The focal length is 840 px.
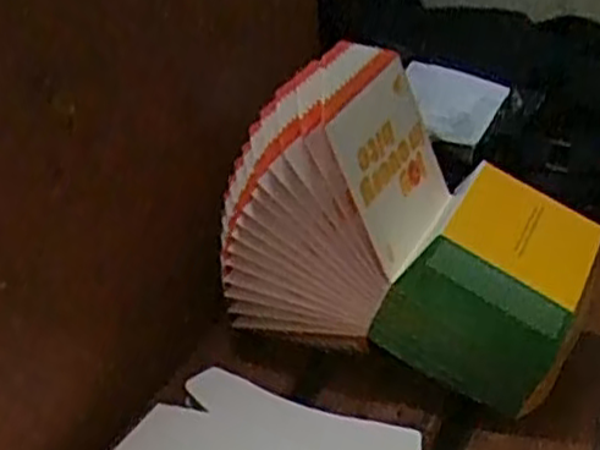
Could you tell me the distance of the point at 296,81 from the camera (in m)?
0.491

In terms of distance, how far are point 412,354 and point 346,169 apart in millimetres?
136

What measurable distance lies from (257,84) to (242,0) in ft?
0.193

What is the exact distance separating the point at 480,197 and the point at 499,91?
169 mm

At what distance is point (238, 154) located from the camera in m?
0.550

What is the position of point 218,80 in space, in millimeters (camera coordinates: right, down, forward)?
(-52, -91, 530)

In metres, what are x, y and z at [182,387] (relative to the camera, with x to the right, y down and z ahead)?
(-0.077, 0.107, 0.554)

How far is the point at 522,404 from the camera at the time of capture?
0.529 metres

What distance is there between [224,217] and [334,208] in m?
0.103

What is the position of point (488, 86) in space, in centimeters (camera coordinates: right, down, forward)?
(16.1, -11.9, 71.0)

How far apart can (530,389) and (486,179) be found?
5.46 inches

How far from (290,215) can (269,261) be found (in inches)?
1.69

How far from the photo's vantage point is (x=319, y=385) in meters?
0.571

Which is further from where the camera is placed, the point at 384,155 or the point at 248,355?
the point at 248,355

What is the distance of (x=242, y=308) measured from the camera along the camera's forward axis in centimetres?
57.5

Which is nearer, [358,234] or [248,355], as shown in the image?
[358,234]

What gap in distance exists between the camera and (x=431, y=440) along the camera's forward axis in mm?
518

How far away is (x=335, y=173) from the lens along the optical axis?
47.8cm

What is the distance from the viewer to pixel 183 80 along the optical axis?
540 millimetres

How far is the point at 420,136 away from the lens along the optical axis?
53.9cm

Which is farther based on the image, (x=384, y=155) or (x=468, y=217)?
(x=468, y=217)
